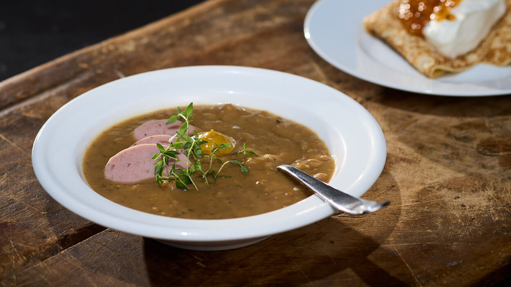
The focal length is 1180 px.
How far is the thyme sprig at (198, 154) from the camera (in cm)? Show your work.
Endpoints: (171, 116), (247, 173)
True size ≈ 6.1 cm
Size in the image = sqrt((247 - 171)^2 + (173 - 116)^2) = 95 px
Depth = focal length * true size / size in the image = 1180 * 6.1 / 95 = 75.8 cm
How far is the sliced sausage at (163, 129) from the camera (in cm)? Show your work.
Endpoints: (133, 132), (194, 127)
True size ≈ 4.2 cm
Size in the image = sqrt((194 - 133)^2 + (132 - 127)^2) = 61 px
Depth = focal length * true size / size in the image = 1180 * 4.2 / 61 = 81.2 cm
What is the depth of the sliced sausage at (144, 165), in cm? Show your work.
Endpoints: (104, 174), (183, 154)
True size ≈ 5.2 cm
Size in the image = sqrt((183 - 104)^2 + (174 - 154)^2) = 81 px
Depth = focal length * true size / size in the image = 1180 * 5.2 / 81 = 75.8 cm
